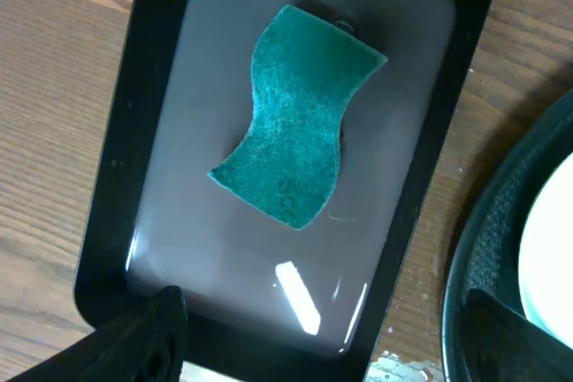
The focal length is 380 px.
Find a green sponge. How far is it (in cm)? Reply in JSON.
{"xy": [313, 65], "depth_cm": 21.0}
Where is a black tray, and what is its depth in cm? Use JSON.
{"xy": [226, 349], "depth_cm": 24.5}
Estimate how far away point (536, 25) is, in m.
0.23
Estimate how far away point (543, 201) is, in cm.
22.7
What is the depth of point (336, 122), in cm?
21.8
